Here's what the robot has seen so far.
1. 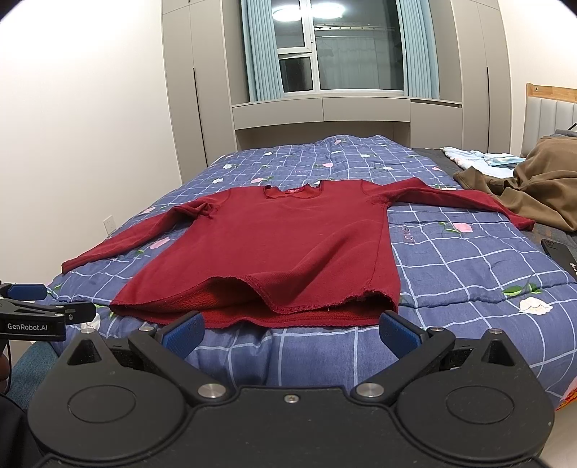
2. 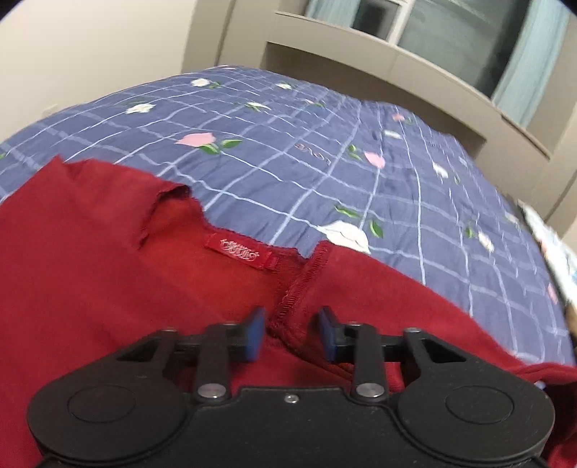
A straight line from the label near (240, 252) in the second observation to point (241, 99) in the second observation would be 0.43 metres long.
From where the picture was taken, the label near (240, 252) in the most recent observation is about 0.19 metres away.
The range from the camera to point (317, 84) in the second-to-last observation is 2.20 metres.
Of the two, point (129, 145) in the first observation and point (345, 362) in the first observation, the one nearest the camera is point (345, 362) in the first observation.
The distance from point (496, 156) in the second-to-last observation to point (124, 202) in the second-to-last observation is 2.10 metres.
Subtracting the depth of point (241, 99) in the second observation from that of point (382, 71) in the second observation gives 0.62 metres.
